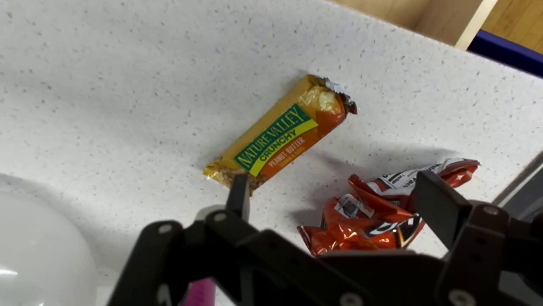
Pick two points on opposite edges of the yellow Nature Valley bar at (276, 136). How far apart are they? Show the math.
True size ≈ 4.2 cm
Edge pixels: (260, 118), (296, 157)
Size in the image = √((296 − 260)² + (157 − 118)²) = 53 px
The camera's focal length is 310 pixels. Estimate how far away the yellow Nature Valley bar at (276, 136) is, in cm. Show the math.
Depth = focal length × true size ÷ size in the image = 310 × 4.2 ÷ 53 = 24.6 cm
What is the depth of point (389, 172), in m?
0.274
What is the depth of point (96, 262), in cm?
32.8
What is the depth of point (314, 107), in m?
0.223
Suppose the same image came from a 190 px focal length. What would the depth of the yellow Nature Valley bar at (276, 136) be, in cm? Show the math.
Depth = focal length × true size ÷ size in the image = 190 × 4.2 ÷ 53 = 15.1 cm
